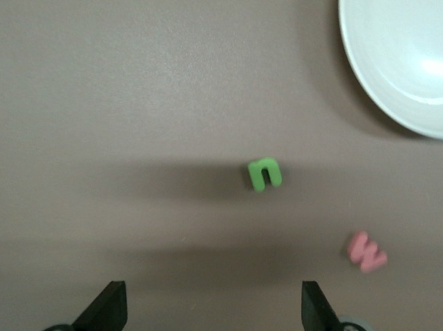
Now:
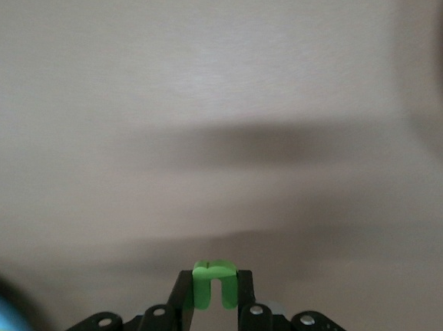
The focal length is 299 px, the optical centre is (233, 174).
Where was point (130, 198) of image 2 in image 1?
[43, 97]
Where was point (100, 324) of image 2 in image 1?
on the gripper
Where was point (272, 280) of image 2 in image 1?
[172, 199]
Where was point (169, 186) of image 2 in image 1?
[85, 91]
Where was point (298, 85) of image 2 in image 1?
[215, 19]
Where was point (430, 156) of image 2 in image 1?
[316, 102]
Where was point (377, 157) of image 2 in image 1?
[274, 95]
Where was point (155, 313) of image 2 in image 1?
on the gripper
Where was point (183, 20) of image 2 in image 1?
out of view
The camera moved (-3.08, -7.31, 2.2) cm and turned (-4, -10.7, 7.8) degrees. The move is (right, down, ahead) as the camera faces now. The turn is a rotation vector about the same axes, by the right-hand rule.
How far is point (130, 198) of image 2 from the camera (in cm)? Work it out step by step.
In image 1: (43, 97)
Lens distortion: small
With the camera's turn undone = (43, 97) rotated by (4, 10.7, -7.8) degrees = (102, 104)
Parallax in y = 104 - 198 = -94 px
Pixels from centre = 104 - 174 = -70 px
Depth = (focal length * move down - pixels from centre * move ahead) / parallax = (299 * (-7.31) - (-70) * 2.2) / (-94) = (-2185.69 - (-154)) / (-94) = -2031.69 / (-94) = 21.6 cm
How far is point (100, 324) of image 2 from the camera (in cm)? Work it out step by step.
In image 1: it moves with the camera, so can't triangulate
Depth ≈ 10.6 cm
